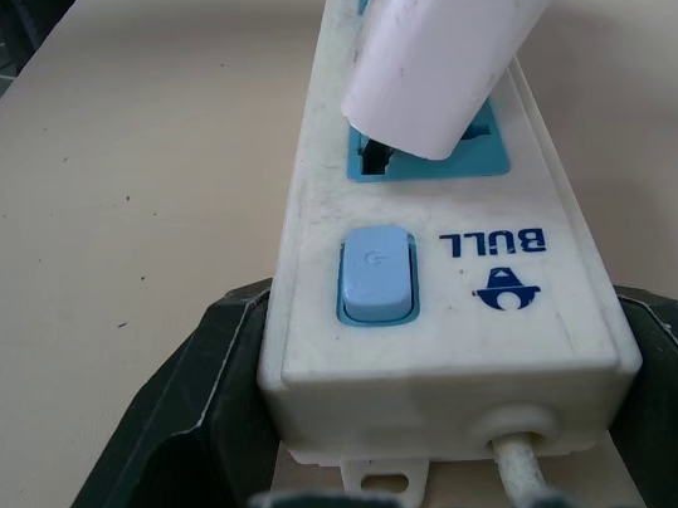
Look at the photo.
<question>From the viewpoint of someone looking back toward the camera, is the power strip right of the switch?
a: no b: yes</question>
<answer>a: no</answer>
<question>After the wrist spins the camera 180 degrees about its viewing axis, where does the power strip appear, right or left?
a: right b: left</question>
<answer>b: left</answer>
